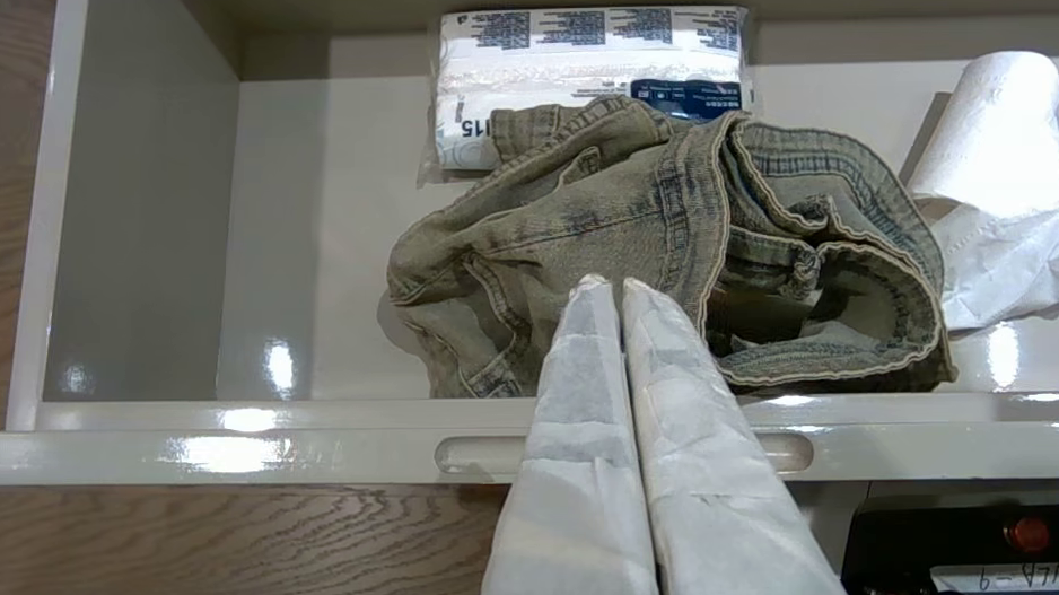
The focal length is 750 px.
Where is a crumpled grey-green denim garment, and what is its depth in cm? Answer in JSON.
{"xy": [663, 246], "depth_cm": 29.9}
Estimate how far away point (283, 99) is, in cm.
47.4
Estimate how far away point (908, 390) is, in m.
0.296
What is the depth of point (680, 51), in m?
0.440
